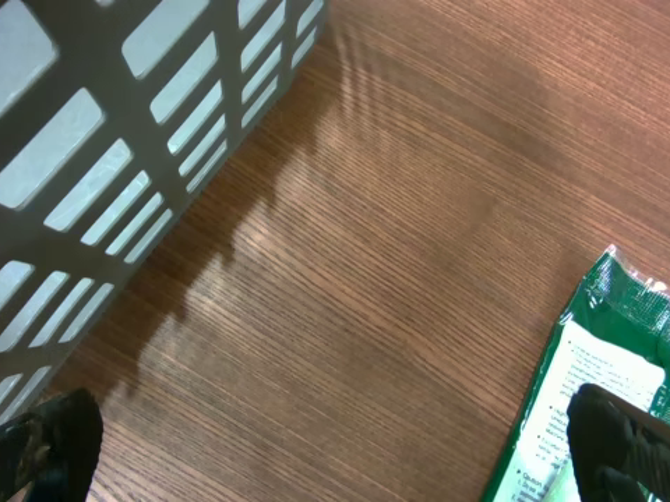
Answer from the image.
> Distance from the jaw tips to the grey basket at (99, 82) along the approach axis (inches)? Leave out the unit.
0.9
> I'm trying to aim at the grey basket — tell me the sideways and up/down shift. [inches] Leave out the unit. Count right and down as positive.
(-1.8, -2.5)
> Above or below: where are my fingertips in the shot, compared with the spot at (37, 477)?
above
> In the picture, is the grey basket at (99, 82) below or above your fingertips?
above
